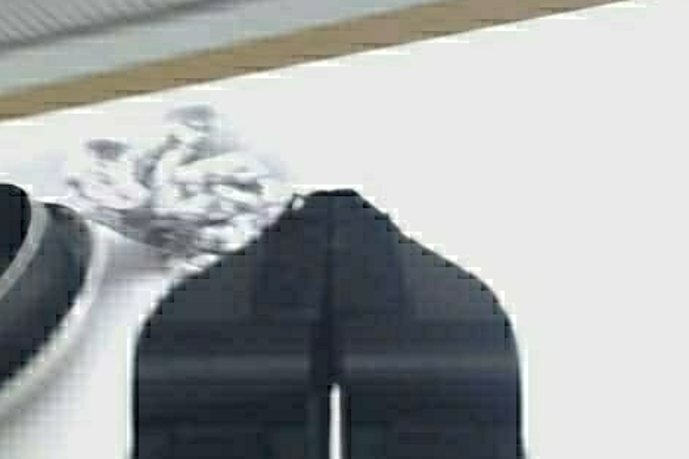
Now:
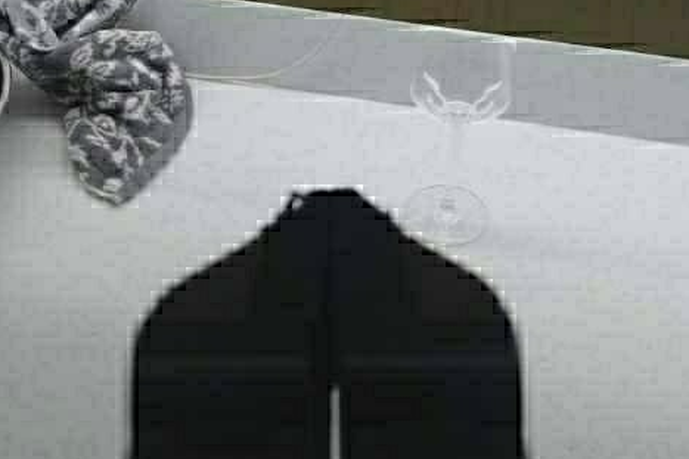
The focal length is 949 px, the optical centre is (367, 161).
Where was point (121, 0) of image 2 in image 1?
[197, 131]
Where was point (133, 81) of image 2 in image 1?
[226, 210]
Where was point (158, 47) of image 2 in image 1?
[243, 168]
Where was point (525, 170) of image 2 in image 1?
out of view
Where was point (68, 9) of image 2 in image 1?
[144, 157]
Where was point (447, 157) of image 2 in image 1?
[591, 196]
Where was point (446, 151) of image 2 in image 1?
[588, 189]
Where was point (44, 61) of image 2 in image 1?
[128, 216]
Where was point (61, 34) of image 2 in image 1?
[145, 183]
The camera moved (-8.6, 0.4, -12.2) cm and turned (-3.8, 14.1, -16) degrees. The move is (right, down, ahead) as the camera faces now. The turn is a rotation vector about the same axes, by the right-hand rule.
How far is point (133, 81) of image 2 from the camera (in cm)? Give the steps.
Same point in image 1: (226, 210)
Lens distortion: small
With the camera's turn undone = (226, 210) rotated by (3.8, -14.1, 16) degrees = (-24, 71)
Shift in x = -24 - 133 = -157 px
Pixels from centre = -24 - 367 = -391 px
Depth = (focal length * move right - pixels from centre * move ahead) / shift = (949 * (-8.6) - (-391) * (-12.2)) / (-157) = (-8161.4 - 4770.2) / (-157) = -12931.6 / (-157) = 82.4 cm
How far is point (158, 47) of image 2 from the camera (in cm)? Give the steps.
Same point in image 1: (243, 168)
Lens distortion: small
With the camera's turn undone = (243, 168) rotated by (3.8, -14.1, 16) degrees = (7, 33)
Shift in x = 7 - 158 = -151 px
Pixels from centre = 7 - 367 = -360 px
Depth = (focal length * move right - pixels from centre * move ahead) / shift = (949 * (-8.6) - (-360) * (-12.2)) / (-151) = (-8161.4 - 4392) / (-151) = -12553.4 / (-151) = 83.1 cm
